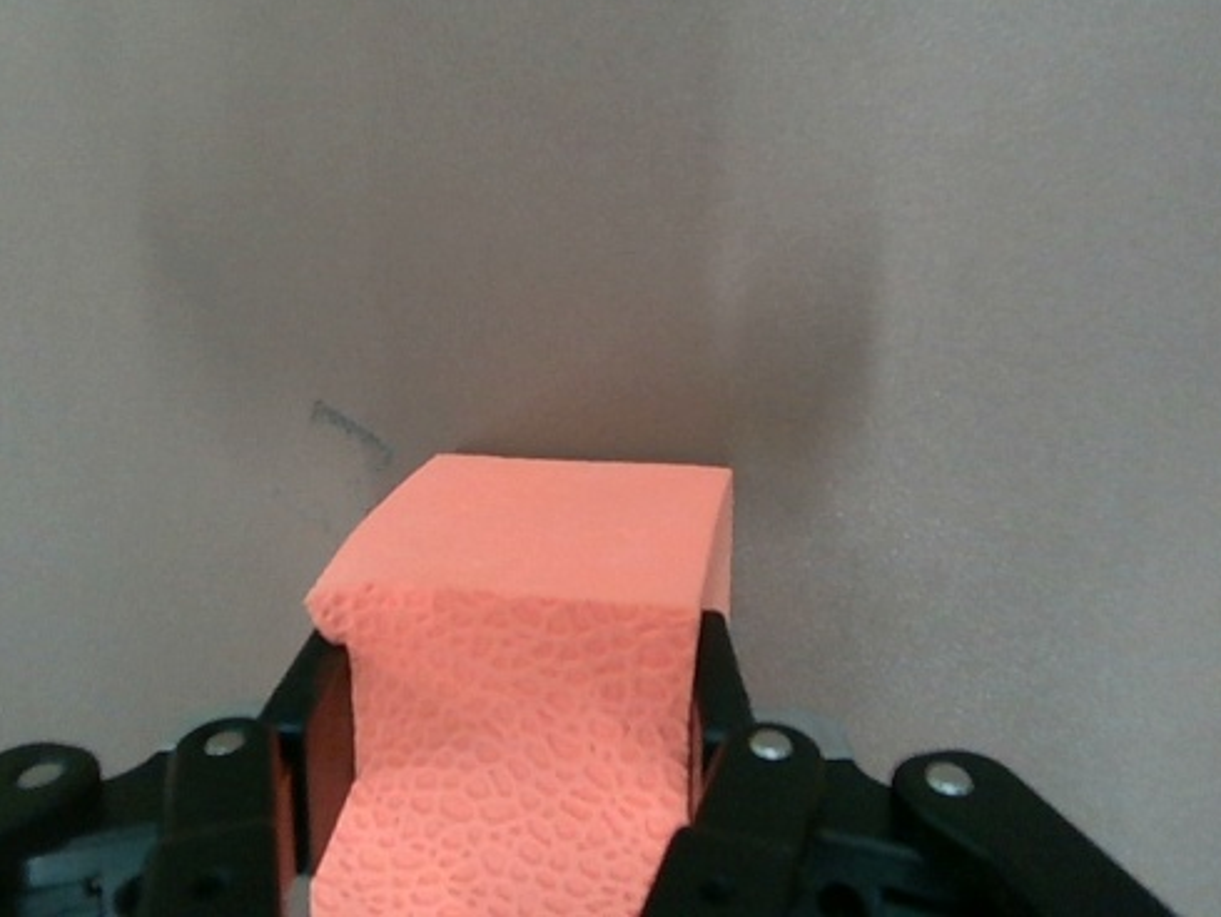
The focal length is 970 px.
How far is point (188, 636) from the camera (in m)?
0.21
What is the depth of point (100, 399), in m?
0.21
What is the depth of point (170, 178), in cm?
20.1
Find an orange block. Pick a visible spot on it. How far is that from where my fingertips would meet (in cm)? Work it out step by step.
Where the fingertips would meet: pixel (522, 694), depth ≈ 16.4 cm
Orange block: pixel (512, 604), depth ≈ 13.3 cm
Forward = object depth - fingertip depth = 13.3 - 16.4 = -3.1 cm
Right of the fingertips ≈ 0.1 cm
Down from the fingertips ≈ -2.4 cm
Distance = √(forward² + right² + down²) = √((-3.1)² + 0.1² + (-2.4)²) = 3.9 cm
